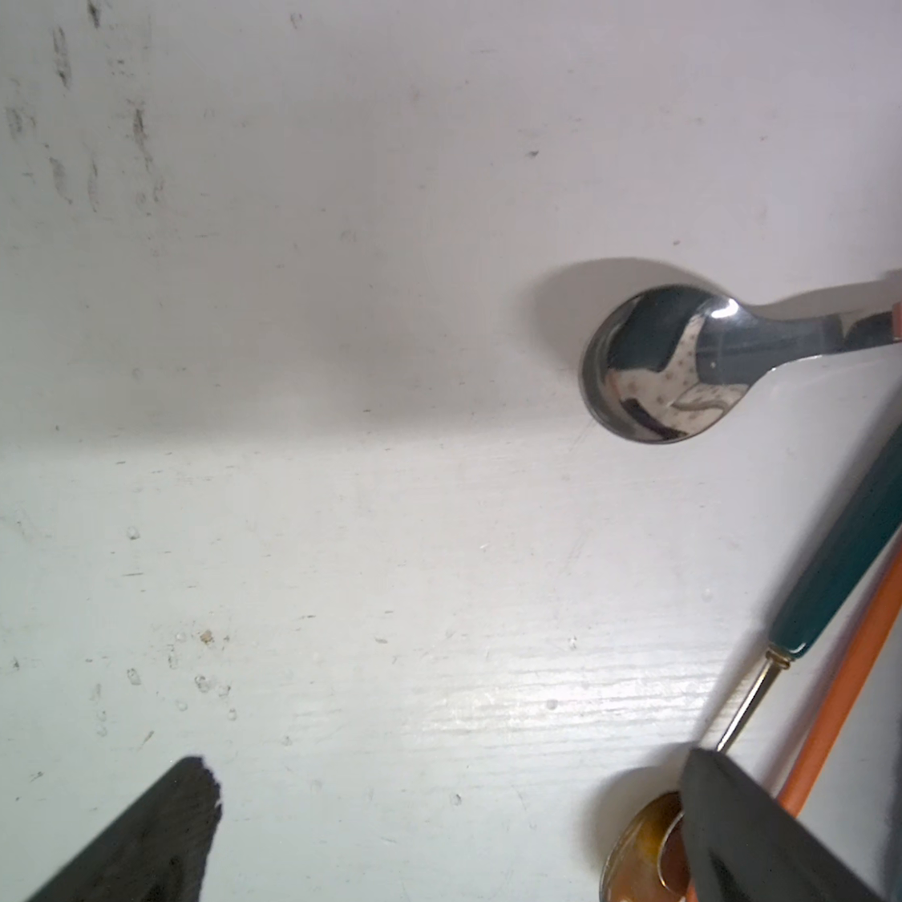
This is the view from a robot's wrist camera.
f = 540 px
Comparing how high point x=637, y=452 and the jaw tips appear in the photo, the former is higher.
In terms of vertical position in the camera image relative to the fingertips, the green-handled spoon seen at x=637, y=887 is further down.
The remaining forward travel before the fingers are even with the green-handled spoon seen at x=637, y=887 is 4.1 cm.
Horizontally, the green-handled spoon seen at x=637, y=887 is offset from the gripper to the right.
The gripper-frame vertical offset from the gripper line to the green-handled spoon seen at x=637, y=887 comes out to 11.0 cm down.
